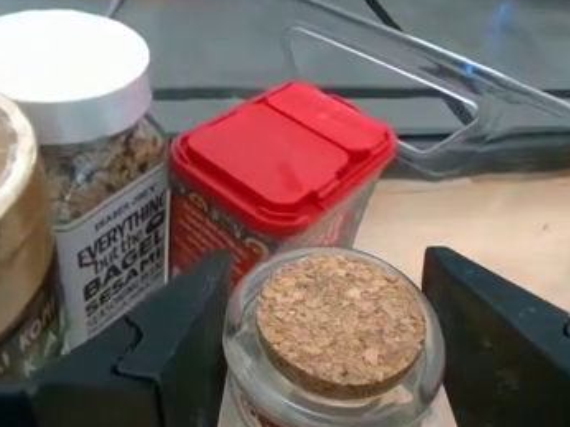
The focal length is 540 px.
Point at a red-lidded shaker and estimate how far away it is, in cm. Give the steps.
Position in the image: (279, 165)
Opposite edges: (172, 212), (396, 139)
Size in pixels = √((396 - 172)² + (212 - 139)²) = 236 px
Real size ≈ 7.6 cm
Depth = focal length · real size / size in pixels = 540 · 7.6 / 236 = 17.4 cm
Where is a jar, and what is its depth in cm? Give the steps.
Position in the image: (335, 380)
Opposite edges: (227, 356), (442, 373)
Size in pixels = √((442 - 227)² + (373 - 356)²) = 216 px
Real size ≈ 3.5 cm
Depth = focal length · real size / size in pixels = 540 · 3.5 / 216 = 8.8 cm
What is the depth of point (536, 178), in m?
0.335
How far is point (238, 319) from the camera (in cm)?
9.1
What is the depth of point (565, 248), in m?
0.291
